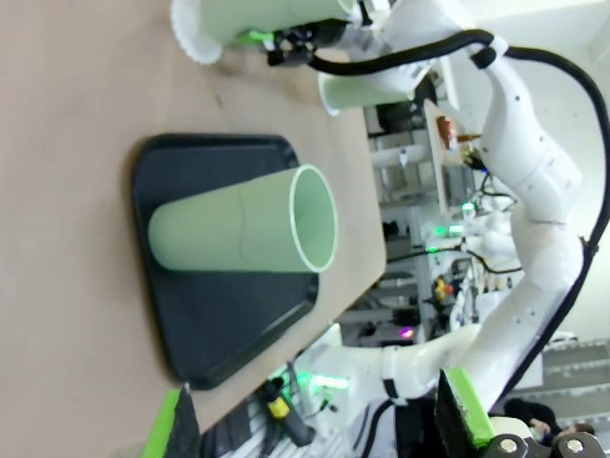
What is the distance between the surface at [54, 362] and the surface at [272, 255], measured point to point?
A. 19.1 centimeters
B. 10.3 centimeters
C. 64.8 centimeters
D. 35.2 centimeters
A
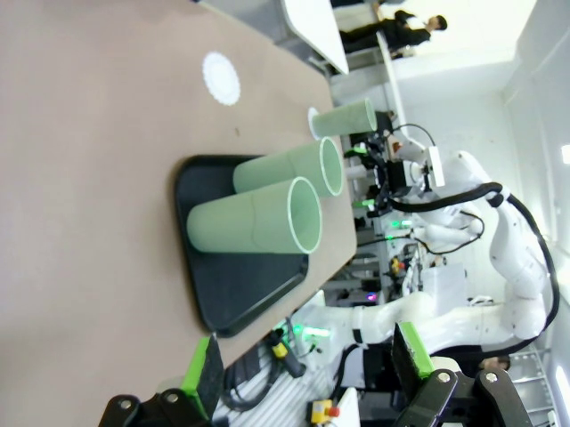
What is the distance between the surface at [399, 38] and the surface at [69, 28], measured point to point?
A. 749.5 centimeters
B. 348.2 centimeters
B
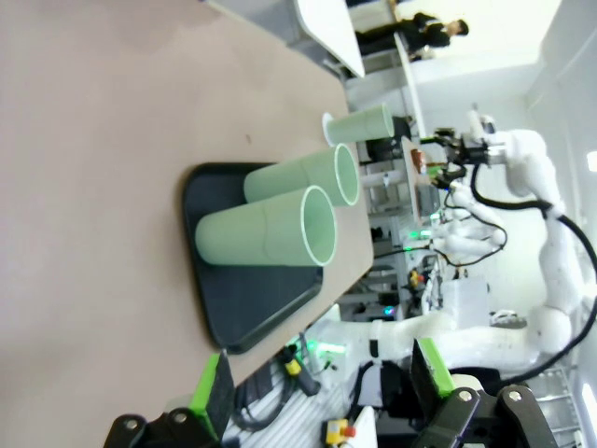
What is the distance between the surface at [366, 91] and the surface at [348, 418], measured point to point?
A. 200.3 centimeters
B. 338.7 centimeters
B
